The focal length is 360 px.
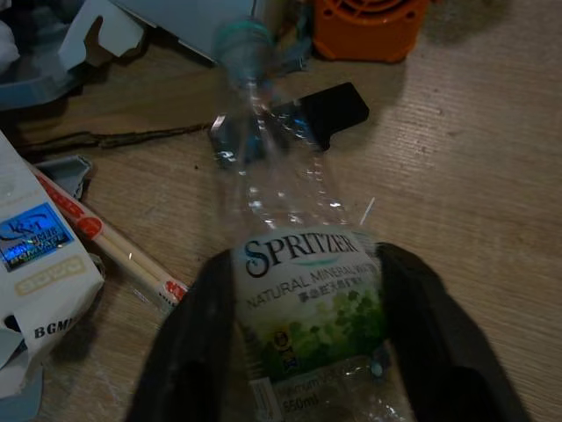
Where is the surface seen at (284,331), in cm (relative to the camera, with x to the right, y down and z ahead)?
(0.1, 3.0, 8.5)

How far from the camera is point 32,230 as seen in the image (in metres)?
0.12

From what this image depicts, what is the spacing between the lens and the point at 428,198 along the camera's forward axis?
0.14 m

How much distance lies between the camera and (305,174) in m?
0.12

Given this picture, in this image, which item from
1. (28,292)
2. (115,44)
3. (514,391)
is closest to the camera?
(514,391)

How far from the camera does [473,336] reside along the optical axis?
0.07 meters

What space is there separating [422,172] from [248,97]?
75mm

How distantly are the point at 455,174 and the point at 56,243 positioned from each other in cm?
14.8

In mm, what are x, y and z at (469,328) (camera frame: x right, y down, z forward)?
(39, 25, 73)

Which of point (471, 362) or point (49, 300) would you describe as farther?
point (49, 300)

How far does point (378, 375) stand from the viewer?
0.283 feet

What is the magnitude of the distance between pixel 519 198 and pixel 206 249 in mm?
122

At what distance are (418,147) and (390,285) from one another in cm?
7.4

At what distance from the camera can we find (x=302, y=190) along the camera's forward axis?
11.5 cm

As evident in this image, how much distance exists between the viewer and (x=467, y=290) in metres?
0.13

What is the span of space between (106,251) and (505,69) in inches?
7.01

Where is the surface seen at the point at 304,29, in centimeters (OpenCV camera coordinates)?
(1.0, -7.5, 15.2)

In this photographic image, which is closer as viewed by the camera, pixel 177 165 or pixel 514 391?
pixel 514 391

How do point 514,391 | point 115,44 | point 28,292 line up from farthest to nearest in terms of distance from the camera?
point 115,44
point 28,292
point 514,391

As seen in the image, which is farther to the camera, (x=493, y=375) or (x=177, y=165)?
(x=177, y=165)

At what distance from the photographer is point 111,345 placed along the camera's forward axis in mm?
131

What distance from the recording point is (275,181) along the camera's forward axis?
11.2 centimetres

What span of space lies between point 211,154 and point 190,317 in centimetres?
8.3
